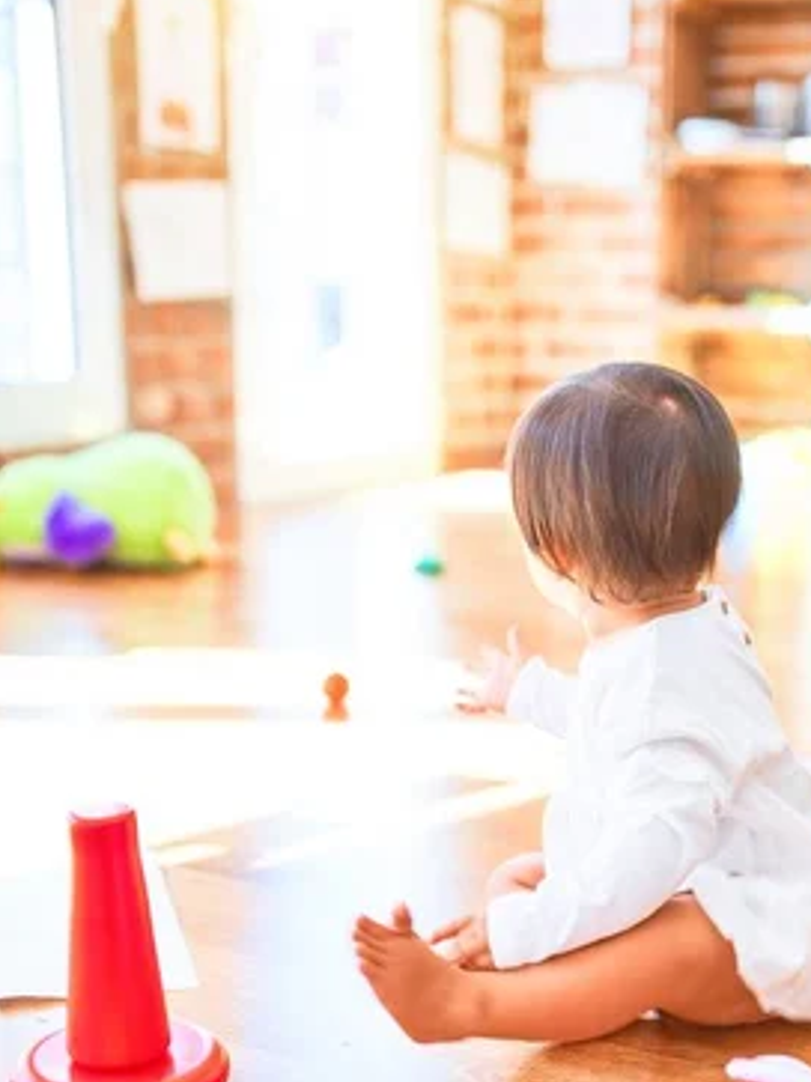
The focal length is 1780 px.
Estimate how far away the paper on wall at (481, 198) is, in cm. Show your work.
Edges: (477, 155), (476, 256)
Physical size ~ 23.6 cm
Apparent size = sqrt((477 - 476)**2 + (256 - 155)**2) = 101 px
Distance = focal length * physical size / apparent size = 1780 * 23.6 / 101 = 415.9 cm
